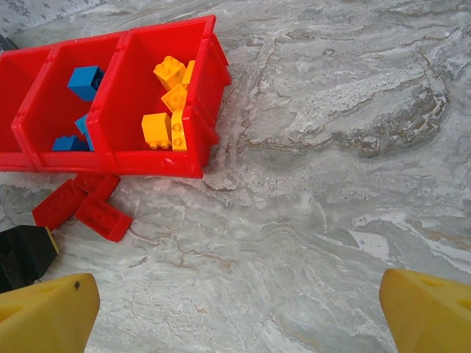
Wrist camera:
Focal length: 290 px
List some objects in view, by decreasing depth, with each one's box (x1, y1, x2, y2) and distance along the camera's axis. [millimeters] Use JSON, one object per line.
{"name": "red plastic bin", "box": [0, 47, 50, 171], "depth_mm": 447}
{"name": "blue toy brick", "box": [75, 115, 88, 135], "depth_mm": 377}
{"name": "blue toy brick", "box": [52, 136, 90, 151], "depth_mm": 375}
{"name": "red plastic bin", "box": [0, 15, 230, 177], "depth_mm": 375}
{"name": "blue toy brick", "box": [68, 66, 105, 101], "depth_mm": 367}
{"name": "yellow toy brick", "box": [153, 56, 186, 90], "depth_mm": 362}
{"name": "yellow toy brick", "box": [161, 84, 187, 113], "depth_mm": 361}
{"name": "yellow toy brick", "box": [181, 60, 195, 89], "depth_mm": 355}
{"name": "red toy brick", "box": [32, 179, 87, 231], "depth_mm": 352}
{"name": "red toy brick", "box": [74, 174, 121, 202], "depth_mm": 346}
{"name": "yellow toy brick", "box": [141, 113, 171, 149], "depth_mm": 345}
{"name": "yellow toy brick", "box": [171, 110, 187, 151], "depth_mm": 319}
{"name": "red toy brick", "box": [75, 195, 132, 242], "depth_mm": 319}
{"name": "black plastic part", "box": [0, 225, 57, 293], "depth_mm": 294}

